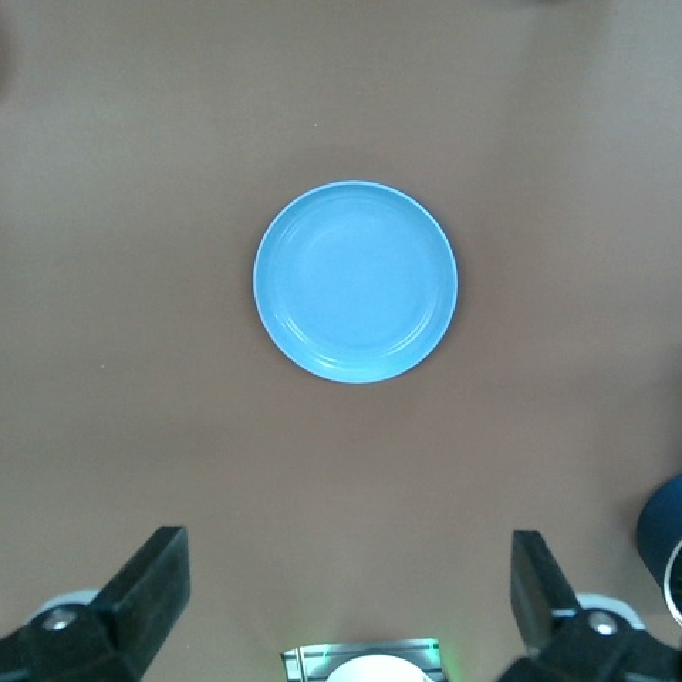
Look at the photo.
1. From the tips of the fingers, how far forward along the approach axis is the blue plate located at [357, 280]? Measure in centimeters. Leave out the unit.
40.2
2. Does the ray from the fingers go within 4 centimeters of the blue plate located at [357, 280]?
Nope
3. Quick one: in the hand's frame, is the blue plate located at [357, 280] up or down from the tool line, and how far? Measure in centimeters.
7.7 up
